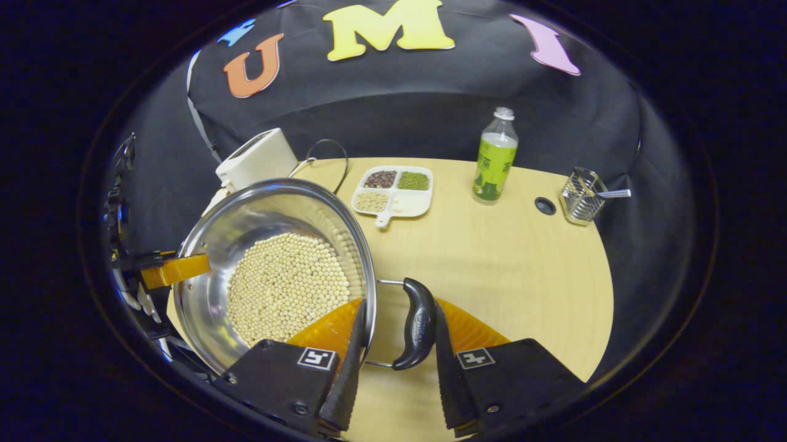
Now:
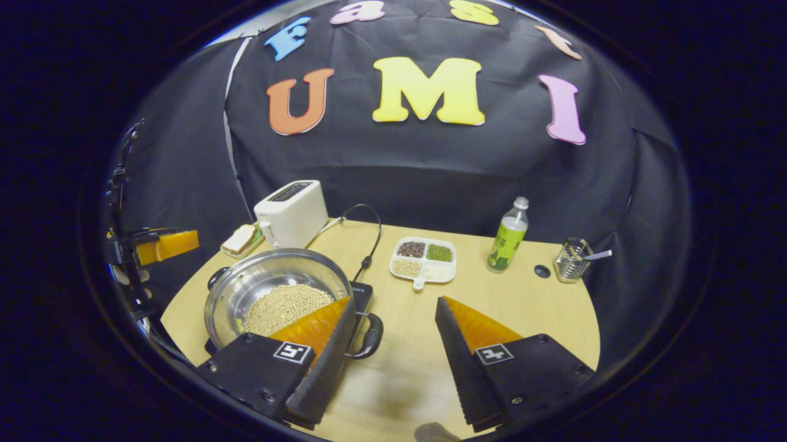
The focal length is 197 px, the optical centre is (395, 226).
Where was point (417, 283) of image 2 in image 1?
[380, 219]
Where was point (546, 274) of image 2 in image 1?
[550, 209]
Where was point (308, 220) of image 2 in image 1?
[275, 168]
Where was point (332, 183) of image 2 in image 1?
[299, 127]
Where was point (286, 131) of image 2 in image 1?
[246, 93]
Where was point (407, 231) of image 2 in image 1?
[377, 160]
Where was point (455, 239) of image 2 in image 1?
[433, 165]
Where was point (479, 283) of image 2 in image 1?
[462, 216]
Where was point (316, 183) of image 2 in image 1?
[276, 130]
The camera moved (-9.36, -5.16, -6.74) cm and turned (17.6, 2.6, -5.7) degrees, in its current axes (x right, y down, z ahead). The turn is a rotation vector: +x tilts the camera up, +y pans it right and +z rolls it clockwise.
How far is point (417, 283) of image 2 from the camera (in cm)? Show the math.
Match in image 1: (380, 219)
Lens distortion: too large to triangulate
Estimated depth ≈ 42.2 cm
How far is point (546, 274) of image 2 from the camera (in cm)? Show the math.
Match in image 1: (550, 209)
Lens distortion: too large to triangulate
Estimated depth ≈ 42.0 cm
